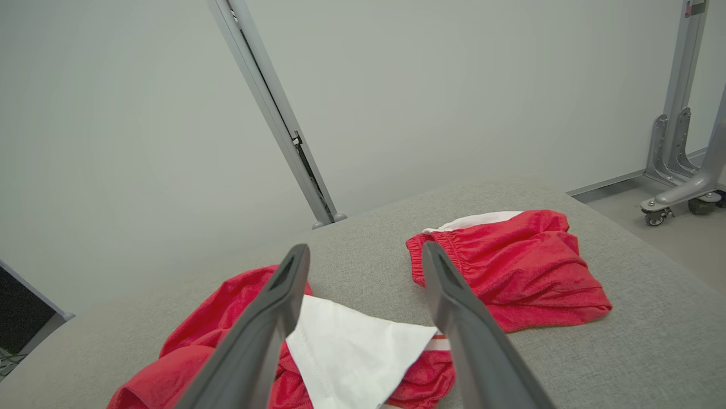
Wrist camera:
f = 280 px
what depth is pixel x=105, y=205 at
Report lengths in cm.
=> 74.9 cm
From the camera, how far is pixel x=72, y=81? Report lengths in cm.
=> 60.7 cm
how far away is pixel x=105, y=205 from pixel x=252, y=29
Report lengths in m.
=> 0.619 m
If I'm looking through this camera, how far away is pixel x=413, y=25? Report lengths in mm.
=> 620 mm
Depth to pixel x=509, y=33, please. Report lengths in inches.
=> 24.9 in
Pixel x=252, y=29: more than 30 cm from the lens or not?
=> Yes
